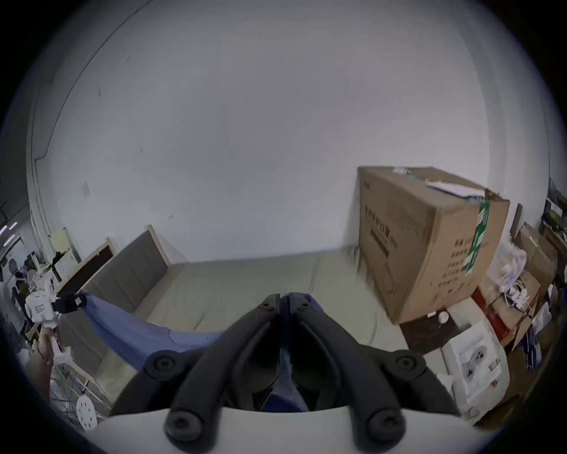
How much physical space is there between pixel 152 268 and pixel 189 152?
36.93 inches

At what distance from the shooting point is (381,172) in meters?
0.658

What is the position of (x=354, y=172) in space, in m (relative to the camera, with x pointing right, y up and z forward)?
(0.399, 0.310, 0.859)

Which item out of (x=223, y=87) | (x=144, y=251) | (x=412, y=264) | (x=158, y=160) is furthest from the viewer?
(x=144, y=251)

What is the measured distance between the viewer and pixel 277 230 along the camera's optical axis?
1047 millimetres

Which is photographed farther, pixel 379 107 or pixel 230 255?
pixel 230 255

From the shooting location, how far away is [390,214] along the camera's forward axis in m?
0.523

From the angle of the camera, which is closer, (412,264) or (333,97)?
(412,264)

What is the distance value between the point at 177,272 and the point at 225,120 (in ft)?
3.679

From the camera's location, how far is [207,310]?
75.6 centimetres

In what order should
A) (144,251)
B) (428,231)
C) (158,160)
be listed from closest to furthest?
(428,231) → (158,160) → (144,251)

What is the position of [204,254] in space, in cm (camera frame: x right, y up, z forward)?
(-58.8, -20.2, 115.8)

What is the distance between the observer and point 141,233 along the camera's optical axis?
1112mm

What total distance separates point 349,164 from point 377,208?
0.341 metres

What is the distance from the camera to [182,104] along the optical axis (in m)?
0.693

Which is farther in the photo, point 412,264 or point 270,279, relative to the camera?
point 270,279

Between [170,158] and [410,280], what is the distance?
1.341m

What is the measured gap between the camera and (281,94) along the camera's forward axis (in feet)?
2.237

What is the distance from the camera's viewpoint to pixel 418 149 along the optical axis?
74.0 cm

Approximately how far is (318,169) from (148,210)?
124.4cm

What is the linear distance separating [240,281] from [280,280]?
0.246 metres

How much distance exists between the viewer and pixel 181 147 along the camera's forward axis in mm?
818

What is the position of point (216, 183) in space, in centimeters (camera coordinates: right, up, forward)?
(-39.5, 26.1, 92.0)
